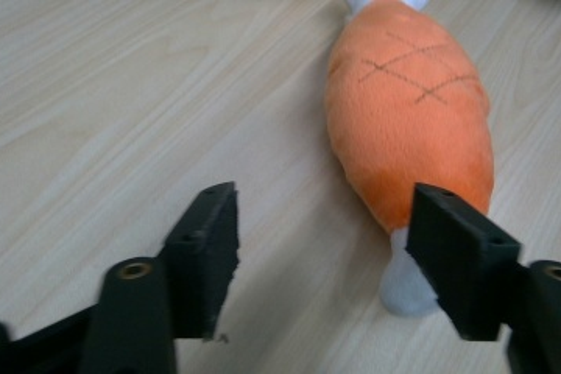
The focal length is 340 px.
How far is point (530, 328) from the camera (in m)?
0.063
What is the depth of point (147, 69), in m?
0.187
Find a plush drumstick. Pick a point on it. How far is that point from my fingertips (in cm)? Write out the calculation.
Where the fingertips would meet: at (323, 209), depth: about 11.4 cm
Plush drumstick: at (407, 103), depth: about 13.6 cm
Ahead = object depth - fingertip depth = 13.6 - 11.4 = 2.2 cm
Right of the fingertips: about 3.6 cm
Down from the fingertips: about -4.1 cm
Total distance = sqrt(ahead^2 + right^2 + down^2) = sqrt(2.2^2 + 3.6^2 + (-4.1)^2) = 5.9 cm
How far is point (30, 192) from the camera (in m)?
0.154
